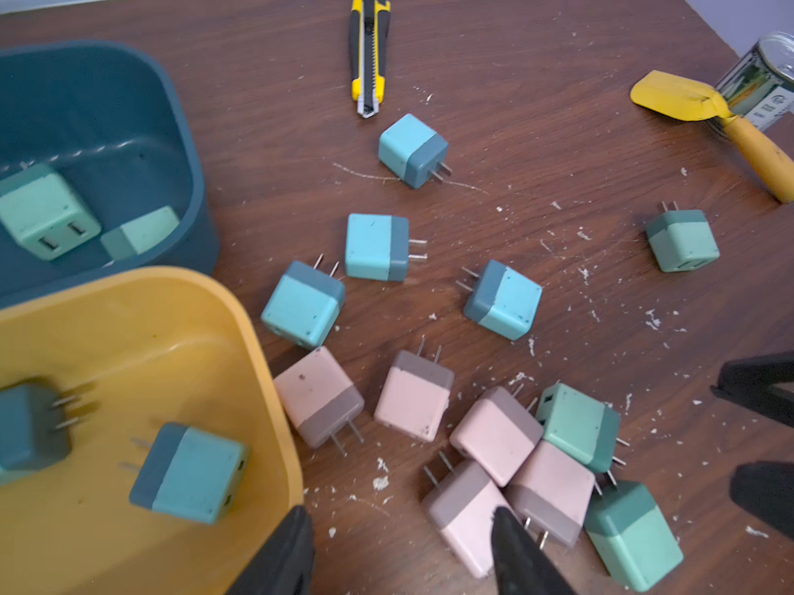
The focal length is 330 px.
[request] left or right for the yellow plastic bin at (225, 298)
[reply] left
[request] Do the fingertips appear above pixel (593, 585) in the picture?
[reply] yes
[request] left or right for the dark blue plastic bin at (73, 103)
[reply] left
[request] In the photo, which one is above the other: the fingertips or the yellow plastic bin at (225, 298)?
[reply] the yellow plastic bin at (225, 298)
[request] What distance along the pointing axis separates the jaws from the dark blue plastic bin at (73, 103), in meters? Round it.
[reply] 0.21
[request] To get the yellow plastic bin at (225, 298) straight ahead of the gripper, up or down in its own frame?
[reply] up
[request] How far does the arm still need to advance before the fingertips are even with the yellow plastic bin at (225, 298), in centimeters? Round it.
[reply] 10
